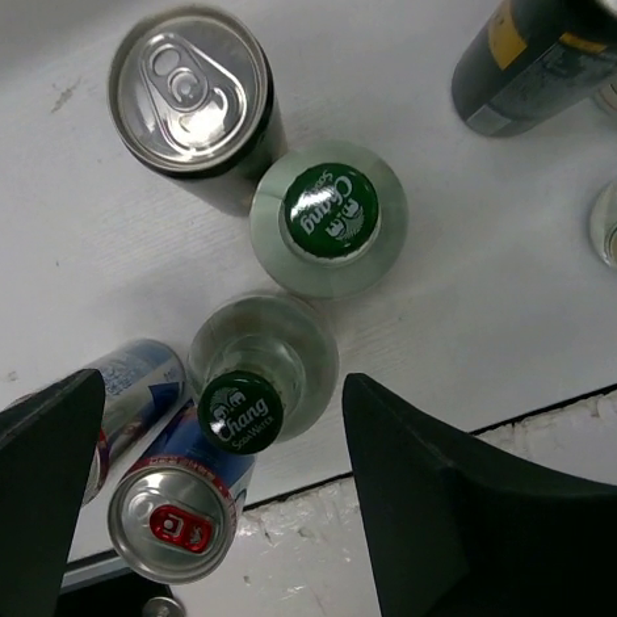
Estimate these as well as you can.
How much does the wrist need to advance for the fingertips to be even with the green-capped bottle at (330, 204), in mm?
34 mm.
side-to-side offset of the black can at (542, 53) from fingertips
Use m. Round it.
Right by 0.11 m.
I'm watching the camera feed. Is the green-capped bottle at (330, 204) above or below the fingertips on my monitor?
Above.
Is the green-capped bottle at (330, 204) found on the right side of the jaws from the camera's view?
Yes.
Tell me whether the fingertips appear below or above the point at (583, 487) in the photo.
Above.
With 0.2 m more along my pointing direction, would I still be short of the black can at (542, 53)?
No.
